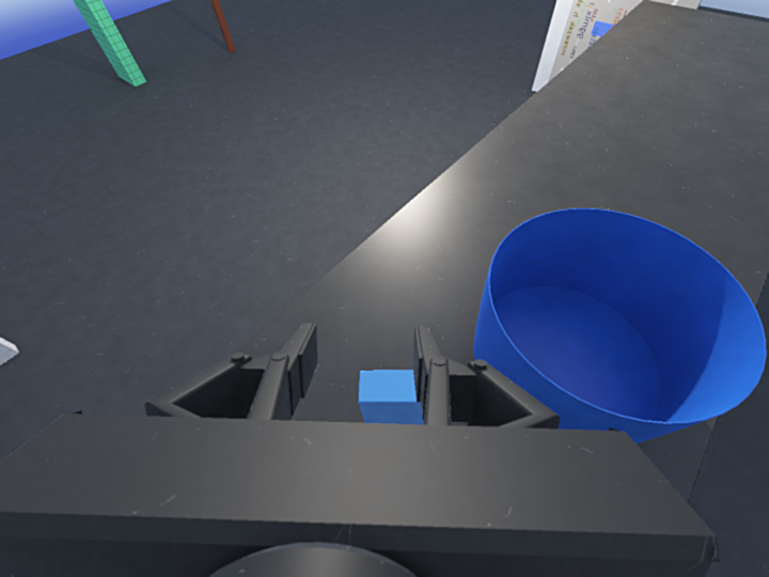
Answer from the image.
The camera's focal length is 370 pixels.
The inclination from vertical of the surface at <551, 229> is 2°.
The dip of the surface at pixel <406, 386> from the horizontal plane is 0°.
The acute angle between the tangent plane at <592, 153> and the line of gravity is 90°.
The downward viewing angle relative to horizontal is 55°.
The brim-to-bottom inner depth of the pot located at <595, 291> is 0.15 m.
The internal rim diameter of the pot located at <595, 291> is 0.25 m.
